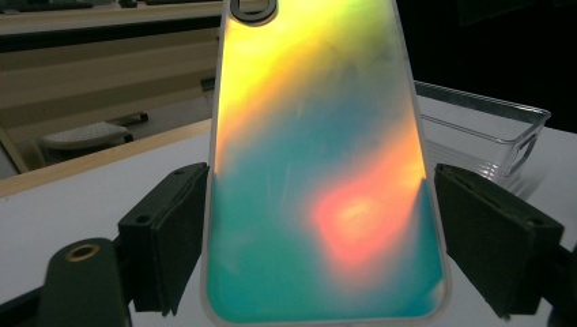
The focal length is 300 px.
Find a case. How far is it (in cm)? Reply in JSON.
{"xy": [320, 170], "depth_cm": 8.6}
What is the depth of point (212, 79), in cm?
148.9
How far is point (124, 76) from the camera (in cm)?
124.3
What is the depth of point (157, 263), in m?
0.065
